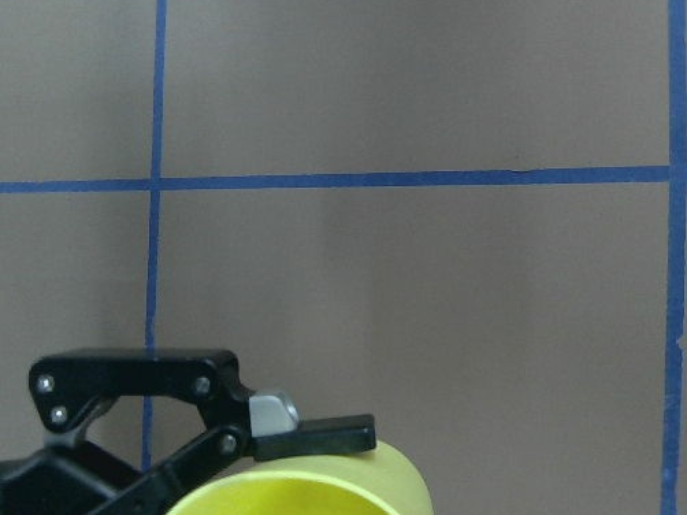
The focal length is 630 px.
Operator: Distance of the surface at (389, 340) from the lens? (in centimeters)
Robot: 45.5
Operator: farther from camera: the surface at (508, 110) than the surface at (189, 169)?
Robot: nope
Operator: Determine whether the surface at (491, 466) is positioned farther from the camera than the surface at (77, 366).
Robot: yep
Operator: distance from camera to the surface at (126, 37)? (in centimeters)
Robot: 55.2
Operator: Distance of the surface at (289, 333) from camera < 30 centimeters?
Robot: nope
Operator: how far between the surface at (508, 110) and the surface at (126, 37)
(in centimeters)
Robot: 33.9
